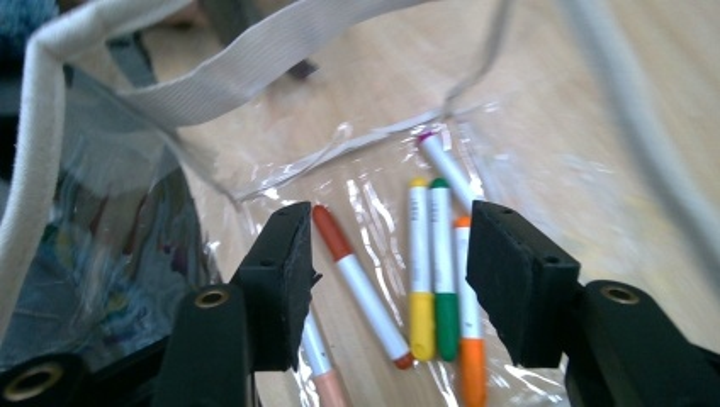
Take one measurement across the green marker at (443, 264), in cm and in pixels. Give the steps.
Real size ≈ 13.3 cm
Opposite edges: (439, 178), (449, 359)
Size in the image = √((449 - 439)² + (359 - 178)²) = 181 px
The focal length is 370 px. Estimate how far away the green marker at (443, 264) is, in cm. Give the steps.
Depth = focal length × real size / size in the image = 370 × 13.3 / 181 = 27.2 cm
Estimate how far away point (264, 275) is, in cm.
7.1
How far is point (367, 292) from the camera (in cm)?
26.7
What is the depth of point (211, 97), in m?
0.148
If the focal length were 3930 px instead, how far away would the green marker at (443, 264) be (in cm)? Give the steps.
Depth = focal length × real size / size in the image = 3930 × 13.3 / 181 = 288.8 cm
